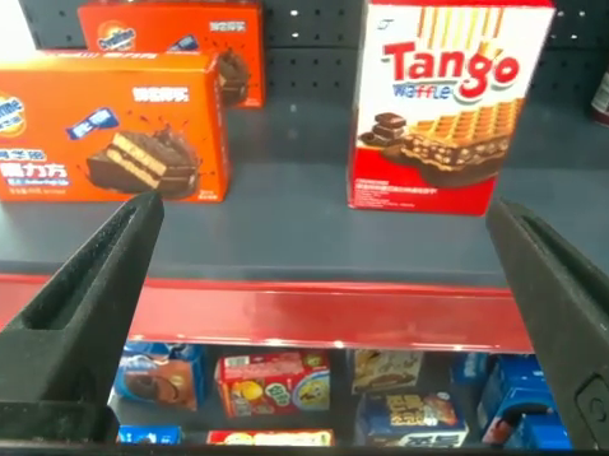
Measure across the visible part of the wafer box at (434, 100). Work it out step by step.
Actual size ~ 10.1 cm
Endpoints: (355, 94), (520, 108)
Apparent size = sqrt((520 - 355)**2 + (108 - 94)**2) = 166 px
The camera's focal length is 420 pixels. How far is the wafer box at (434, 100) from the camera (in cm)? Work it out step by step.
Distance from the camera = focal length * actual size / apparent size = 420 * 10.1 / 166 = 25.6 cm
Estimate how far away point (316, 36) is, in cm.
45.4
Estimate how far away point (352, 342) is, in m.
0.261
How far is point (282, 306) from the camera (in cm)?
24.8
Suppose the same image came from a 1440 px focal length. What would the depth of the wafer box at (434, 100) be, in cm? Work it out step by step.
Distance from the camera = focal length * actual size / apparent size = 1440 * 10.1 / 166 = 87.6 cm
